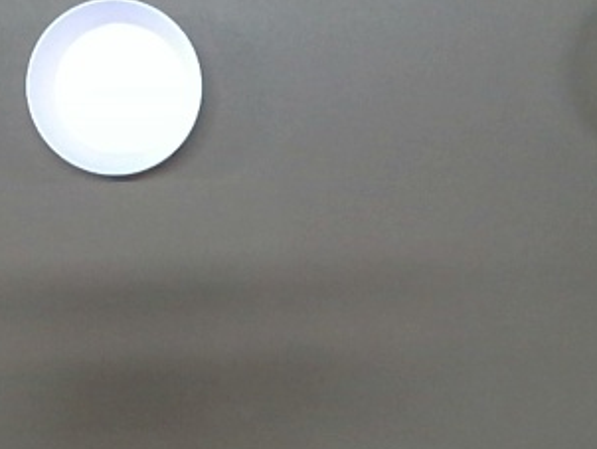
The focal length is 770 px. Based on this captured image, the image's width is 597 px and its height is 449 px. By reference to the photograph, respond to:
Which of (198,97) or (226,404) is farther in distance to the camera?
(226,404)

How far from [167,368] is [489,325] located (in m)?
0.25

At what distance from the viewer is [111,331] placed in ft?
1.88

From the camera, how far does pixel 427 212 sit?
59.0 cm

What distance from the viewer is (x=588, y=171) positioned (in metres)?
0.60

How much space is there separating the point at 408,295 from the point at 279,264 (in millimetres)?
100

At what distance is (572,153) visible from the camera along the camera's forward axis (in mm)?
596

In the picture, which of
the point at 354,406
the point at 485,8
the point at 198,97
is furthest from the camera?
the point at 354,406

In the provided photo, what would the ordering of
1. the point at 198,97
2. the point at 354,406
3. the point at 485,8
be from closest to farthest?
the point at 198,97 < the point at 485,8 < the point at 354,406

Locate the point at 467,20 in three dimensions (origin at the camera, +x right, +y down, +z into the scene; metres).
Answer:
(0.120, -0.148, 0.569)

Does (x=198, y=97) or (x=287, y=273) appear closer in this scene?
(x=198, y=97)

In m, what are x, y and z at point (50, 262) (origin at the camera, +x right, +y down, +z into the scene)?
(-0.187, 0.028, 0.559)

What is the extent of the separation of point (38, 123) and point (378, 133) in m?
0.25

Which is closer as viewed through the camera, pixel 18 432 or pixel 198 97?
pixel 198 97

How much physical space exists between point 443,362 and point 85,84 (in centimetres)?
34.1

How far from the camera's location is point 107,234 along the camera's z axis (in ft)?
1.84

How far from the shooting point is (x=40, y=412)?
0.58 metres

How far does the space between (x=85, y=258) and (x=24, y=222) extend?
0.05 meters

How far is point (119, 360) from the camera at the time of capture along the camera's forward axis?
0.58m

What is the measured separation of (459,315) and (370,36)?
22.0 cm

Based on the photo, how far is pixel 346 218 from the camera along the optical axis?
0.58 meters

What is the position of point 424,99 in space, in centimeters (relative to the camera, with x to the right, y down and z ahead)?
(9.0, -9.2, 57.5)

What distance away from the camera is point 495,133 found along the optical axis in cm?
58.6
